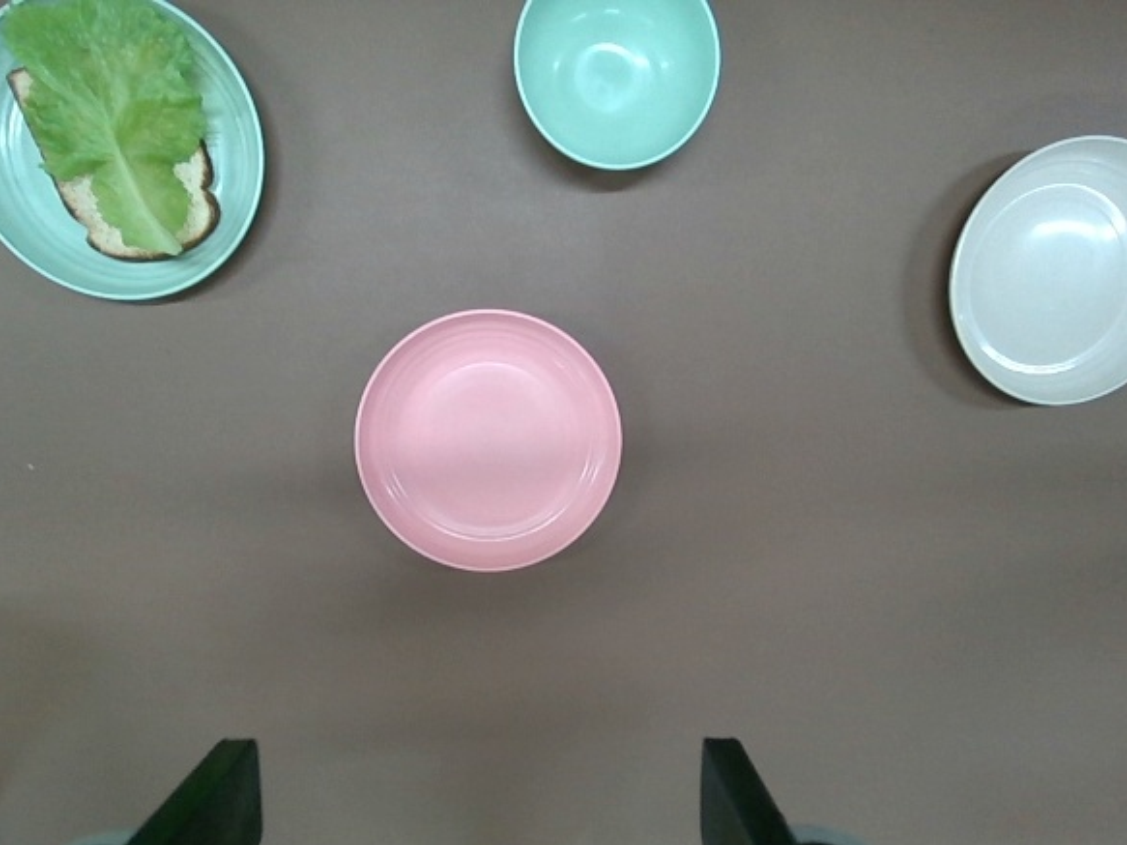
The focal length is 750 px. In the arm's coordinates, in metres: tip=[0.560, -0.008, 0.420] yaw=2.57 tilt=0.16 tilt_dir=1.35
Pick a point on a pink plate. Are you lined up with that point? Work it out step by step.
Pink plate: at (488, 420)
Where the gripper would land: (484, 422)
Error right in the image ~ 0.003 m
Error up in the image ~ 0.002 m
Image right, in the arm's axes = (cos(yaw), sin(yaw)) = (cos(2.57), sin(2.57)) = (-0.841, 0.541)
Image up, in the arm's axes = (-sin(yaw), cos(yaw)) = (-0.541, -0.841)
Move = error right * image right + error up * image up = 0.003 * (-0.841, 0.541) + 0.002 * (-0.541, -0.841) = (-0.004, 0.000) m
New position = tip + move = (0.560, -0.008) + (-0.004, 0.000) = (0.556, -0.008) m
Length of the move = sqrt((-0.004)**2 + 0.000**2) = 0.004 m
Lined up (within 0.02 m)? 0.004 < 0.02, so yes
